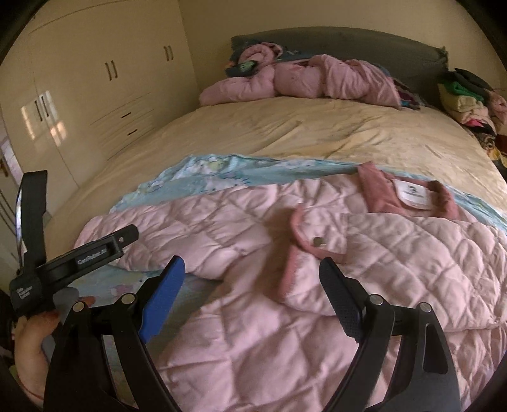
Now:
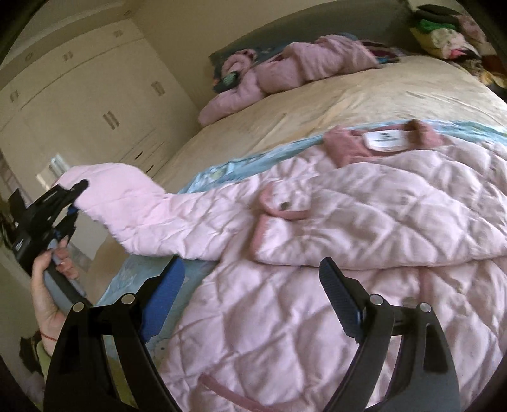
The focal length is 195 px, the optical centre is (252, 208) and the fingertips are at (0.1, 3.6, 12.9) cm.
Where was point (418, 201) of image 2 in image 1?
[443, 272]
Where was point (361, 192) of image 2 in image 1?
[400, 251]
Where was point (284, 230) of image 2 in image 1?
[315, 271]
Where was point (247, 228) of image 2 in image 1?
[263, 252]
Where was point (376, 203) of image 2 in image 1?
[412, 266]
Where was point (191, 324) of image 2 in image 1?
[187, 365]
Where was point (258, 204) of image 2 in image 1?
[283, 228]
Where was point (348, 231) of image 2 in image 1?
[385, 290]
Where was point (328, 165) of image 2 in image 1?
[360, 204]
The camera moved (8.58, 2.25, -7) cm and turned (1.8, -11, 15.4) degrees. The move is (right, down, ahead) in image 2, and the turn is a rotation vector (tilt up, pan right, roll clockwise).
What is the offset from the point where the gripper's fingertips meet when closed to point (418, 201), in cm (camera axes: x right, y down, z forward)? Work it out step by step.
Same point in image 1: (443, 272)
Lens distortion: too large to triangulate
Depth ≈ 15.8 cm
Right of the camera ≈ 18.5 cm
Down from the camera ≈ -0.8 cm
Offset = (right, down, depth) − fingertips = (18.5, -0.8, 15.8) − (0.1, 3.6, 12.9) = (18.4, -4.4, 2.9) cm
Would the fingertips close on that exact spot? no
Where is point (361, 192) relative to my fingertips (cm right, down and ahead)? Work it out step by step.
Same point in image 1: (400, 251)
Lens distortion: too large to triangulate
Depth ≈ 21.5 cm
Right of the camera ≈ 13.6 cm
Down from the camera ≈ -2.0 cm
Offset = (right, down, depth) − fingertips = (13.6, -2.0, 21.5) − (0.1, 3.6, 12.9) = (13.5, -5.6, 8.6) cm
Would the fingertips close on that exact spot? no
